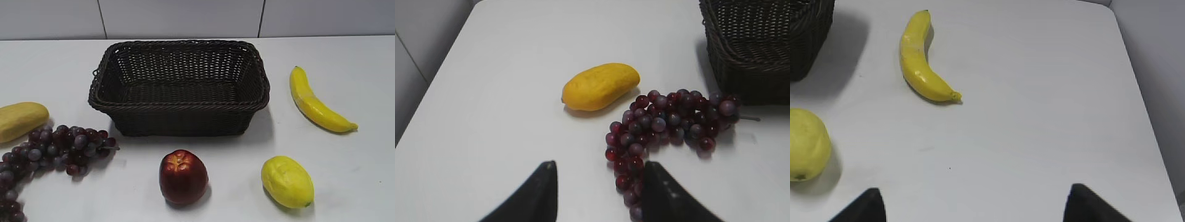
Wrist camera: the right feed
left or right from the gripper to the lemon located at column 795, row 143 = left
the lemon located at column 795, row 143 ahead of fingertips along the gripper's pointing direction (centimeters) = 20.8
